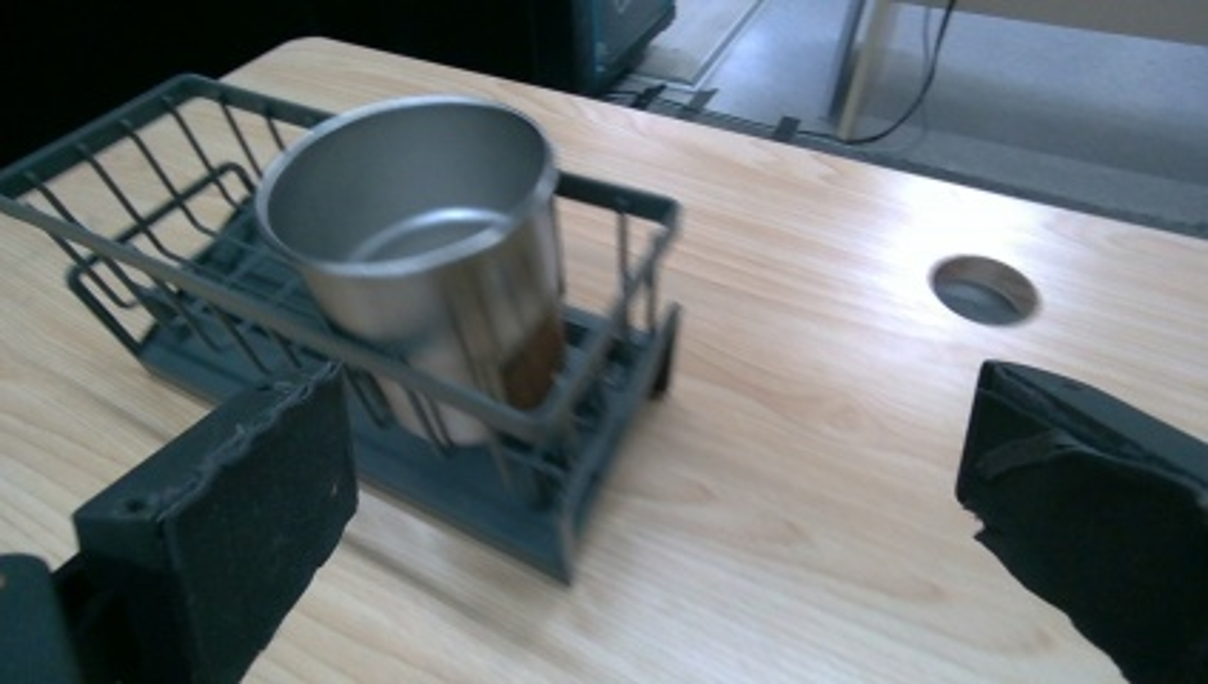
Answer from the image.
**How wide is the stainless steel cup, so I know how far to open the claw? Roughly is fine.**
64 millimetres

